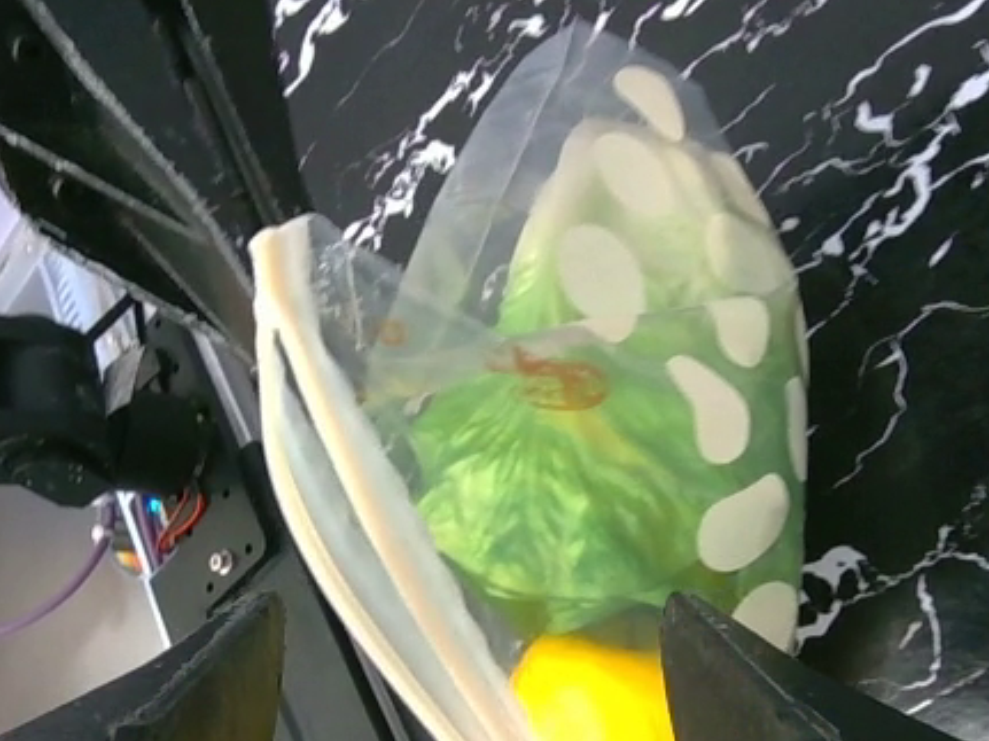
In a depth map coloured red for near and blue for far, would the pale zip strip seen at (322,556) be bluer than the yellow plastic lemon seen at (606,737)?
no
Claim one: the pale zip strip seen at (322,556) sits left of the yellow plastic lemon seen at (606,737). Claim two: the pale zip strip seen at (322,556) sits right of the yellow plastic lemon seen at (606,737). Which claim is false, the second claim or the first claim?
the second claim
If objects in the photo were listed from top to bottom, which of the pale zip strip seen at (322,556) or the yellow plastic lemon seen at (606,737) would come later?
the yellow plastic lemon
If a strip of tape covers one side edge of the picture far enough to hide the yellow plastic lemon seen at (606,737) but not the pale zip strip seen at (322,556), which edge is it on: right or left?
right
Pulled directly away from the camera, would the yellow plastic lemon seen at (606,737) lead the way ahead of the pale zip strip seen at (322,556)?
yes
